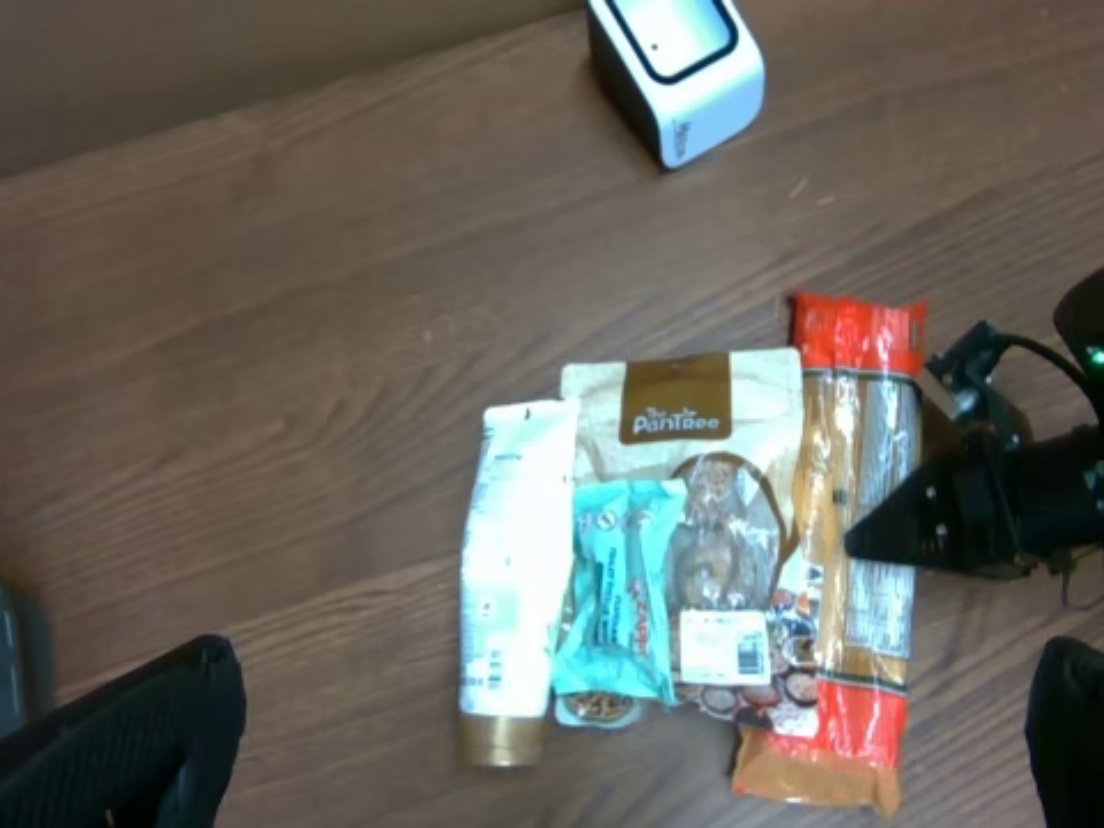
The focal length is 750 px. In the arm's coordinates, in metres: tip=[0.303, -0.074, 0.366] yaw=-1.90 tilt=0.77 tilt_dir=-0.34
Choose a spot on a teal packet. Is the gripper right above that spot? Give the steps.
Teal packet: at (612, 658)
Spot straight below the gripper: (611, 659)
Offset right in the picture: about 0.001 m
Offset up in the picture: about 0.000 m
Picture right, in the arm's axes = (cos(yaw), sin(yaw)) = (cos(-1.90), sin(-1.90)) = (-0.323, -0.946)
Picture up, in the arm's axes = (-sin(yaw), cos(yaw)) = (0.946, -0.323)
Move = offset right * picture right + offset up * picture up = 0.001 * (-0.323, -0.946) + 0.000 * (0.946, -0.323) = (0.000, -0.001) m
New position = tip + move = (0.303, -0.074) + (0.000, -0.001) = (0.303, -0.075) m
Distance to move = sqrt(0.000^2 + (-0.001)^2) = 0.001 m
Lined up (within 0.02 m)? 0.001 < 0.02, so yes
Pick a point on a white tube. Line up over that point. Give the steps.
White tube: at (516, 539)
Spot straight below the gripper: (611, 659)
Offset right in the picture: about -0.057 m
Offset up in the picture: about 0.068 m
Picture right, in the arm's axes = (cos(yaw), sin(yaw)) = (cos(-1.90), sin(-1.90)) = (-0.323, -0.946)
Picture up, in the arm's axes = (-sin(yaw), cos(yaw)) = (0.946, -0.323)
Move = offset right * picture right + offset up * picture up = -0.057 * (-0.323, -0.946) + 0.068 * (0.946, -0.323) = (0.083, 0.032) m
New position = tip + move = (0.303, -0.074) + (0.083, 0.032) = (0.386, -0.042) m
Distance to move = sqrt(0.083^2 + 0.032^2) = 0.089 m
Lined up to begin with (within 0.02 m)? 0.089 >= 0.02, so no
